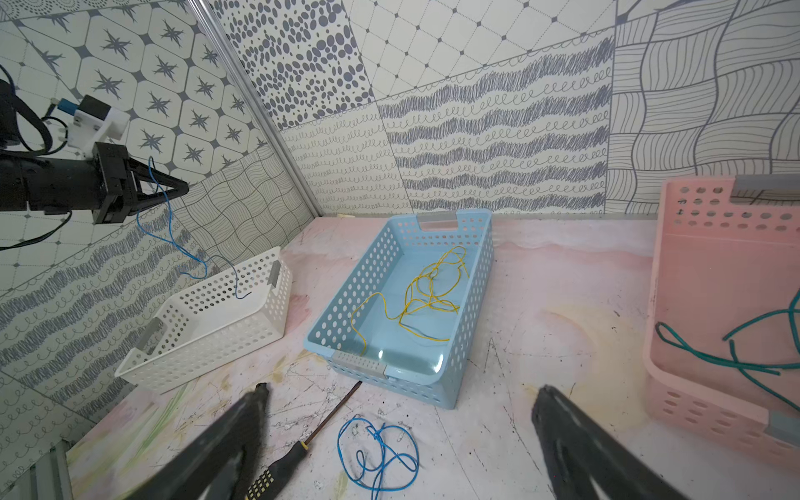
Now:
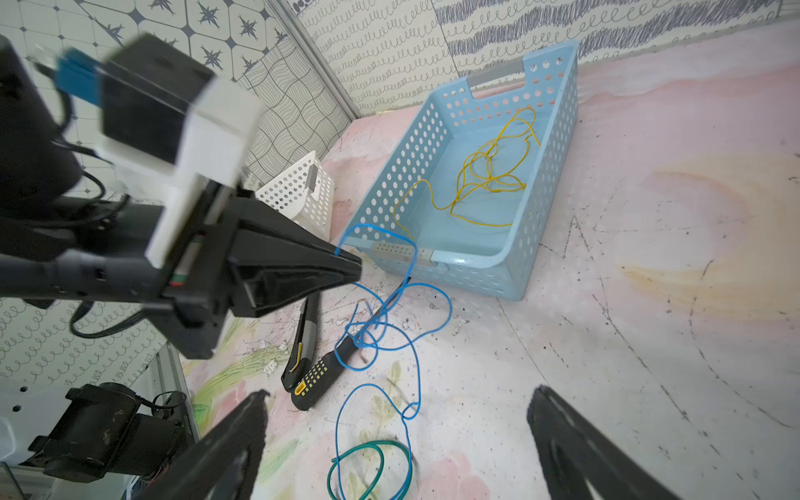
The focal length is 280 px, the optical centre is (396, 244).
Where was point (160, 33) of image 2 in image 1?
[149, 129]
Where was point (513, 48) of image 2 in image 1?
[450, 194]
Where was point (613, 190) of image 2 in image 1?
[516, 320]
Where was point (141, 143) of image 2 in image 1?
moved
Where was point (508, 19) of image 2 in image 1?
[446, 175]
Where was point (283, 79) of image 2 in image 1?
[257, 177]
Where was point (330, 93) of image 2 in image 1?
[297, 192]
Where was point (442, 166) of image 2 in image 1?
[394, 278]
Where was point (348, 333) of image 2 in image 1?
[297, 438]
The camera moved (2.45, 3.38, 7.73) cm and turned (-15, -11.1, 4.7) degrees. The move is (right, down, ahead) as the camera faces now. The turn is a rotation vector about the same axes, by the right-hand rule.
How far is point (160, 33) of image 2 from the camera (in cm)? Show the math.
Match in image 1: (149, 129)
Lens distortion: small, but non-square pixels can throw off triangulation
Depth by eye ≈ 55.9 cm
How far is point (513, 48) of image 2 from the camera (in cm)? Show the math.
Match in image 1: (450, 194)
Lens distortion: small, but non-square pixels can throw off triangulation
Depth by eye ≈ 48.7 cm
